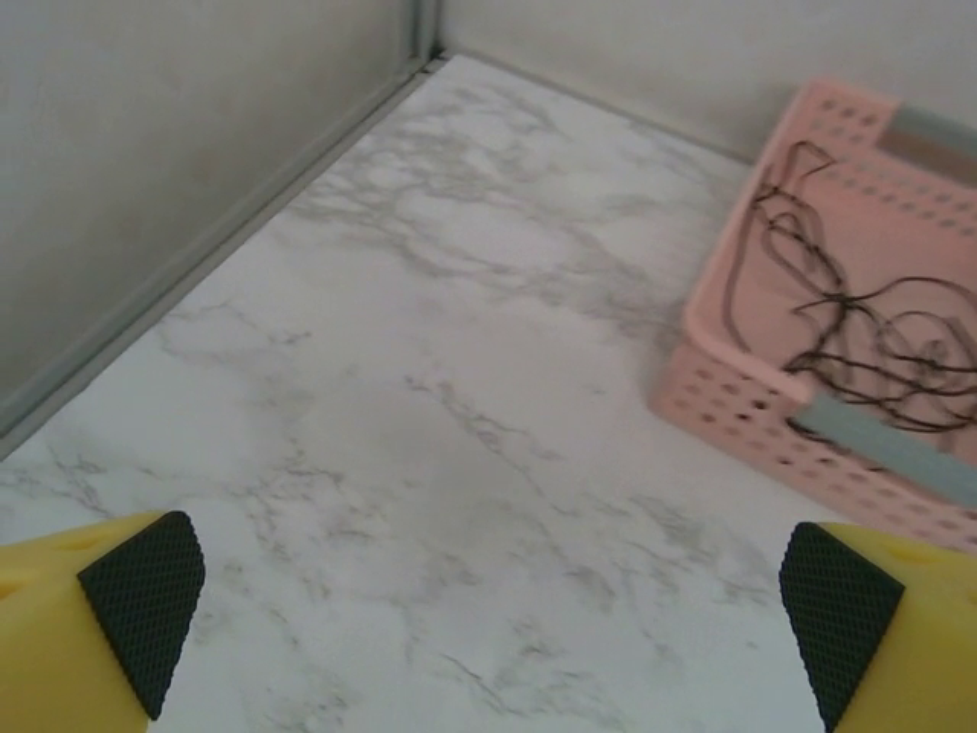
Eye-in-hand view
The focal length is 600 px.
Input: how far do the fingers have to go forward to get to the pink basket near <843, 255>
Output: 35.4 cm
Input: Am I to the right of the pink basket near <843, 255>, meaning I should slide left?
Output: no
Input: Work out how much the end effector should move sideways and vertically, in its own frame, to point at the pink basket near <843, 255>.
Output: right: 25.5 cm, then down: 6.9 cm
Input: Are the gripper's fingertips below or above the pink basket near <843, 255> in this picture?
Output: below
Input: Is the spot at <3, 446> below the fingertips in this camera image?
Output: no
